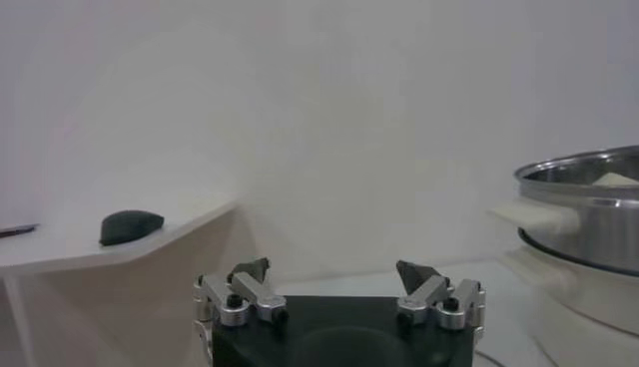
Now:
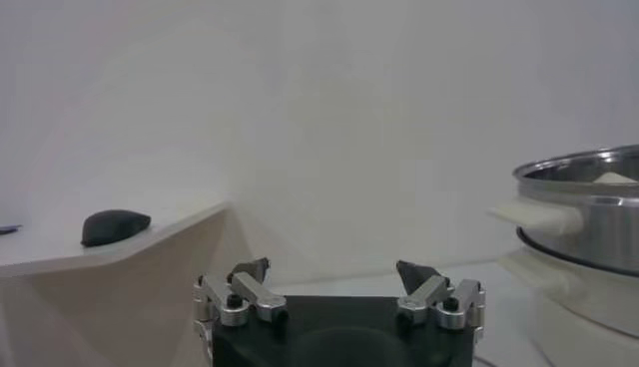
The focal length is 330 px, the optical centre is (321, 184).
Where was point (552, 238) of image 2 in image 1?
[552, 238]
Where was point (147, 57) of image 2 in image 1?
[158, 61]
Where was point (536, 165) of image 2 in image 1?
[538, 165]
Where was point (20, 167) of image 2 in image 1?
[37, 168]
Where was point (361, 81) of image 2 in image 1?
[367, 83]
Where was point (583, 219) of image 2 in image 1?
[580, 220]
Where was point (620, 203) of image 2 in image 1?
[617, 205]
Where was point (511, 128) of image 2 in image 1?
[515, 128]
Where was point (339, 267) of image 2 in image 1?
[346, 265]
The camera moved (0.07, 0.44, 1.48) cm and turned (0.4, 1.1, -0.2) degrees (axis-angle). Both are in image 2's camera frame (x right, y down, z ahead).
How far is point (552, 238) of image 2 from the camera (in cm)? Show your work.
Same point in image 1: (552, 238)
Lens distortion: small
Corrected for the turn = (552, 238) rotated by (-0.4, -1.1, 0.2) degrees = (543, 240)
Parallax in x = 543 − 552 = -9 px, too small to triangulate
Depth ≈ 32.5 cm
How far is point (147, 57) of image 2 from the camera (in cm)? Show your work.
Same point in image 1: (158, 61)
Lens distortion: small
Corrected for the turn = (158, 61) rotated by (-0.4, -1.1, 0.2) degrees = (151, 62)
Parallax in y = 62 − 57 = 5 px, too small to triangulate
Depth ≈ 69.1 cm
